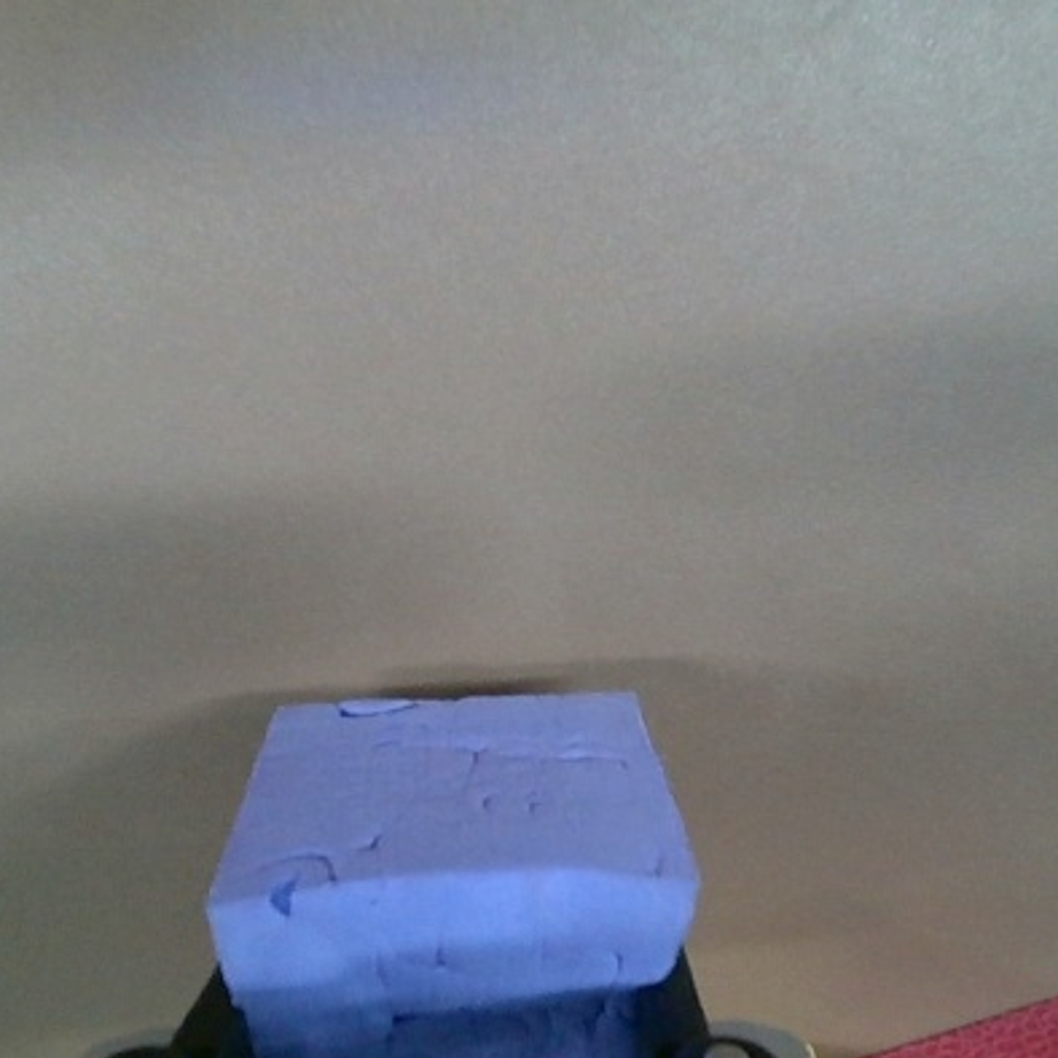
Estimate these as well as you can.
- Which direction, right or left, in the image should the pink block near x=1043, y=1056 be carried to place it onto the purple block near x=433, y=855?
- left
- Zoomed in at the top of this image and scrolling down, which of the pink block near x=1043, y=1056 or the purple block near x=433, y=855 comes into view first?
- the purple block
- Sorting items by how far they are from the camera, farthest first, does the pink block near x=1043, y=1056 come after the purple block near x=433, y=855?
- no
- Would choosing the pink block near x=1043, y=1056 be an error if the request was for whichever of the pink block near x=1043, y=1056 and the purple block near x=433, y=855 is further right in the image?
- no
- Is the claim 'the purple block near x=433, y=855 is nearer the camera than the pink block near x=1043, y=1056' false?
- no
